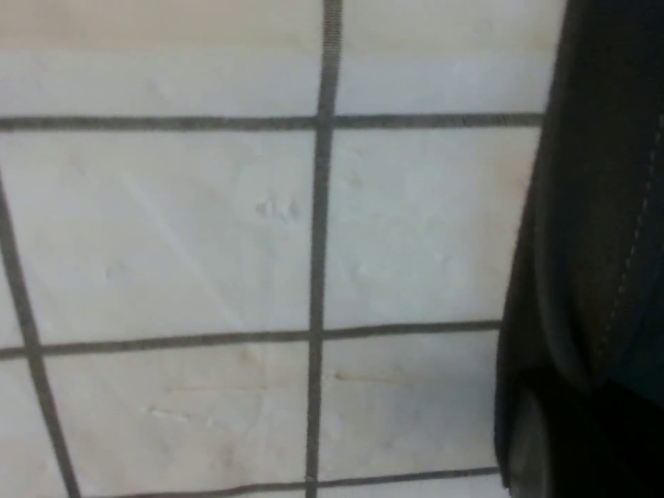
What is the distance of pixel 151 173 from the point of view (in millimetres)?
93

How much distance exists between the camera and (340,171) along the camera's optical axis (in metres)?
0.10

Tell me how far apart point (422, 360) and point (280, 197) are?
44 mm

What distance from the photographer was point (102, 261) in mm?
100

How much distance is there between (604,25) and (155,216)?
0.07m

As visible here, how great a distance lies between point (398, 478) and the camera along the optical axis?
0.13 metres

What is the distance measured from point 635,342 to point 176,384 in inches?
3.35

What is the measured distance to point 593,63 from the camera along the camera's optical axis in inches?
3.58

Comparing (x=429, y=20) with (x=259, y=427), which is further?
(x=259, y=427)

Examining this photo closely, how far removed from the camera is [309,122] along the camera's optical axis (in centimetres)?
9.2

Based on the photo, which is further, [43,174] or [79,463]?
[79,463]

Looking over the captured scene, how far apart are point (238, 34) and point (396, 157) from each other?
0.097ft

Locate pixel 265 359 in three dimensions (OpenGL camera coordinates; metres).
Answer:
(-0.012, -0.020, -0.114)

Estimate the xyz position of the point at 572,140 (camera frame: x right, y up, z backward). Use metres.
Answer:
(0.037, 0.017, -0.096)

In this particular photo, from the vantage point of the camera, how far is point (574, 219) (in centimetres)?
10.1

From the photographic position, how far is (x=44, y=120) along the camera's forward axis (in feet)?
0.29

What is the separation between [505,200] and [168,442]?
0.255 ft

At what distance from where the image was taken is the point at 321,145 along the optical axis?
9.4 cm

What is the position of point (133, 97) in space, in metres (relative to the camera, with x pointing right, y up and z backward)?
(-0.027, 0.021, -0.087)

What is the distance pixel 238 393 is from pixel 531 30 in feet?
0.26

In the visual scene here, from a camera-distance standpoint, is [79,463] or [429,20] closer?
[429,20]
